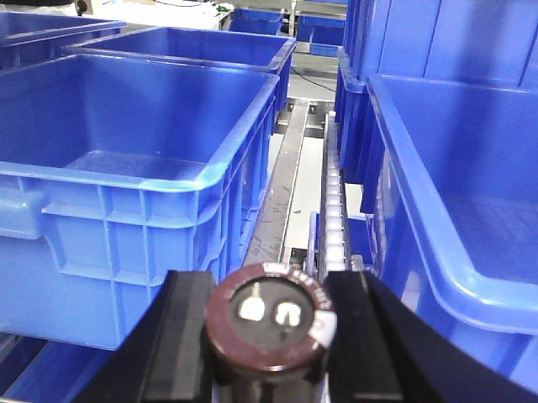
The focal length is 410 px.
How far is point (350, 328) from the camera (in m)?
0.088
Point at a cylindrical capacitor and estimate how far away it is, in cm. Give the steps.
Pixel: (271, 323)
Edge pixels: (208, 332), (334, 332)
Apparent size = 334 - 208 = 126 px
Actual size: about 2.5 cm
Distance = focal length * actual size / apparent size = 410 * 2.5 / 126 = 8.1 cm
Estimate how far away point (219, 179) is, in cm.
27.1
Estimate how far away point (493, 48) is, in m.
0.571
